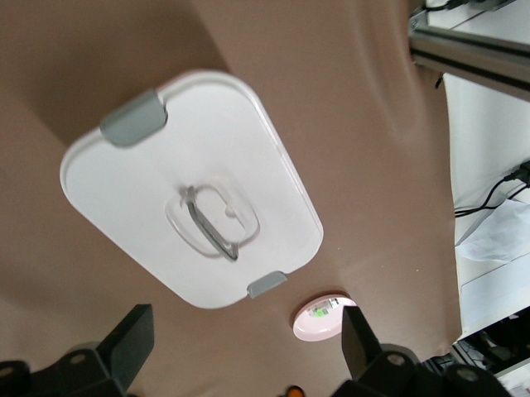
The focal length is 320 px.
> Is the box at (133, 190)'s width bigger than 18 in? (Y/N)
N.
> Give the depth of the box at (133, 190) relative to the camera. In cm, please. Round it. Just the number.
36
